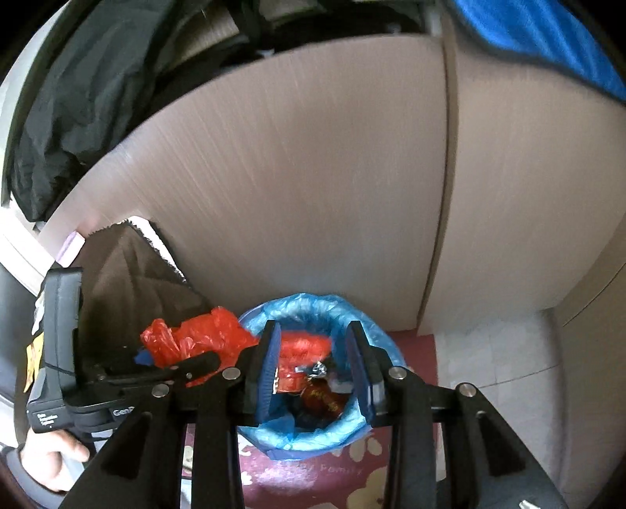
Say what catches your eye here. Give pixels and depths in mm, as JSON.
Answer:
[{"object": "blue-lined bin", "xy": [305, 438], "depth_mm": 242}, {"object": "red bag", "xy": [192, 340], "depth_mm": 170}]

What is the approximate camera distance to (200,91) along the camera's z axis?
139 millimetres

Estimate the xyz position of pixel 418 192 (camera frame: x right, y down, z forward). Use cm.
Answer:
(9.8, -6.8, 20.3)

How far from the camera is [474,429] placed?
1.83 inches

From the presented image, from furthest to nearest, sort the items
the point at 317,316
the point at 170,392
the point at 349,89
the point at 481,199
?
the point at 317,316
the point at 481,199
the point at 349,89
the point at 170,392

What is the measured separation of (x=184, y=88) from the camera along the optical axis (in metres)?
0.14

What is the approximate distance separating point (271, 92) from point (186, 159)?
4.26 inches

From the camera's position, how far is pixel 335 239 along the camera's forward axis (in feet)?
0.89

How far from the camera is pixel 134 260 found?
0.784 feet

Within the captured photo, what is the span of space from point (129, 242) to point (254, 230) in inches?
6.53

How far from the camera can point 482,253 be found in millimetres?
246

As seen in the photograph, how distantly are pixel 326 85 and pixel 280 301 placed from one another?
0.31m

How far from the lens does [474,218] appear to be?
0.20 meters

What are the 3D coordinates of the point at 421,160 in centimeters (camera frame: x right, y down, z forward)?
(9.3, -8.9, 17.6)

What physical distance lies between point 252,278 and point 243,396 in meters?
0.30

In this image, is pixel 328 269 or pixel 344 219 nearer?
pixel 344 219

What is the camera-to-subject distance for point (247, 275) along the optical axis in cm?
35.4

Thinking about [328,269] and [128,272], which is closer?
[128,272]
